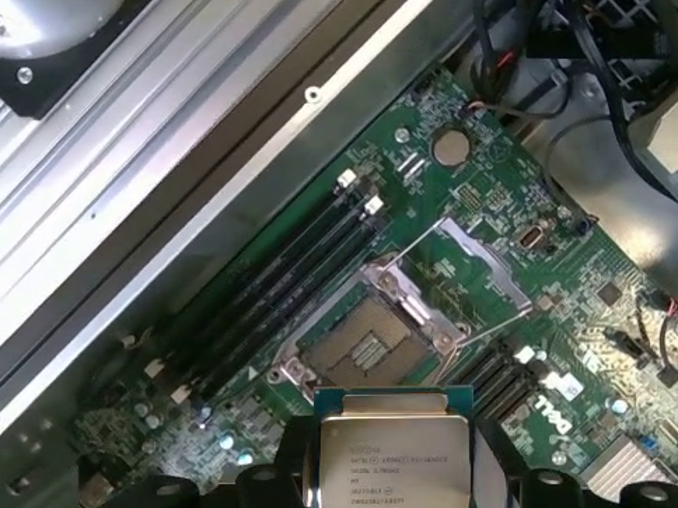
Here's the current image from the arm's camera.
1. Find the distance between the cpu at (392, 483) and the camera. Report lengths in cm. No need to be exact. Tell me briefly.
The cpu at (392, 483) has a depth from the camera of 14 cm.
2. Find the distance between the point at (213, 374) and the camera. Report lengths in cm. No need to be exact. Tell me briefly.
The point at (213, 374) has a depth from the camera of 31 cm.
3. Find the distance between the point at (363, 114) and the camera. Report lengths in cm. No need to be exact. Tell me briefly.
The point at (363, 114) has a depth from the camera of 29 cm.
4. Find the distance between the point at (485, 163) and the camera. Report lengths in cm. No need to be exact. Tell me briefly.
The point at (485, 163) has a depth from the camera of 31 cm.
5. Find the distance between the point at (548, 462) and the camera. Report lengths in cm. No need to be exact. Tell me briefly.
The point at (548, 462) has a depth from the camera of 31 cm.
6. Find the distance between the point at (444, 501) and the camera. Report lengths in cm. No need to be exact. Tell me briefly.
The point at (444, 501) has a depth from the camera of 14 cm.
